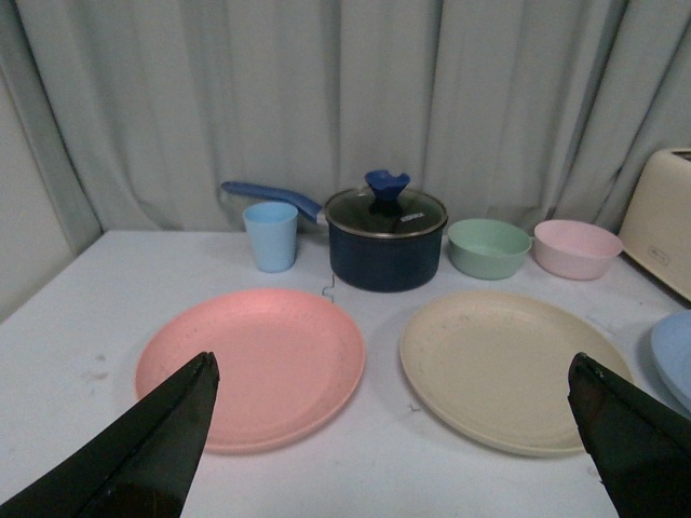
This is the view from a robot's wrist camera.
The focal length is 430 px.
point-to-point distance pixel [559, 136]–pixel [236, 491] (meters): 0.587
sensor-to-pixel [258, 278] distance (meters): 0.612
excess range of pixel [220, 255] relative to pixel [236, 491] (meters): 0.325
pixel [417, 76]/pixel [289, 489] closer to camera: pixel [289, 489]
